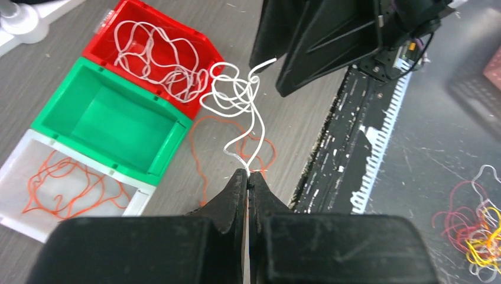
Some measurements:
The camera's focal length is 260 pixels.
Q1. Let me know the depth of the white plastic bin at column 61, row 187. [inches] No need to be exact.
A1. The depth is 16 inches.

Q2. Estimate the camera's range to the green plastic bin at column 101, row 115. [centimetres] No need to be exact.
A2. I'd estimate 43 centimetres.

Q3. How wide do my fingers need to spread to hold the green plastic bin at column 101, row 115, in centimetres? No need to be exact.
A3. Something like 12 centimetres.

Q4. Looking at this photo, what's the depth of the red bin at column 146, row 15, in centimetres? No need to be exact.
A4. I'd say 40 centimetres.

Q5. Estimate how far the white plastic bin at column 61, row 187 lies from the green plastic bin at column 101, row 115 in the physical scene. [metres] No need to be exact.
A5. ~0.13 metres

